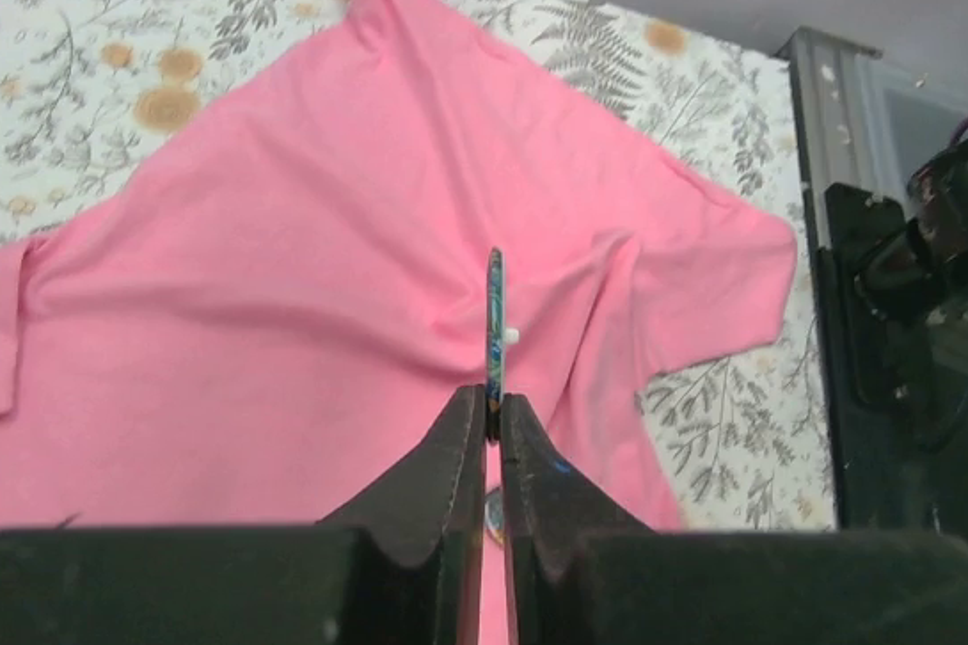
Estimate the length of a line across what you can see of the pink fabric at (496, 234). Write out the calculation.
Real size ≈ 50.1 cm
Opposite edges: (10, 245), (788, 228)
Size in pixels = √((788 − 10)² + (245 − 228)²) = 778 px
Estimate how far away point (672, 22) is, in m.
0.67
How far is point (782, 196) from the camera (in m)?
0.56
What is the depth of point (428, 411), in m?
0.40
